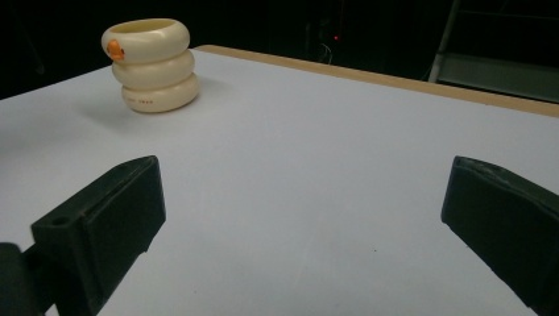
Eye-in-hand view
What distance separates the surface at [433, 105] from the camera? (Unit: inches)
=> 14.2
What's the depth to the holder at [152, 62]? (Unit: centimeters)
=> 33.4
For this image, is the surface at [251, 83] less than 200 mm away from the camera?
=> no
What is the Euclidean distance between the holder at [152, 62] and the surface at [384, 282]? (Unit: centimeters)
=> 32.6
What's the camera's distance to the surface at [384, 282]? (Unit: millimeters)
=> 176
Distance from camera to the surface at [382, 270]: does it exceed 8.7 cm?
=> yes
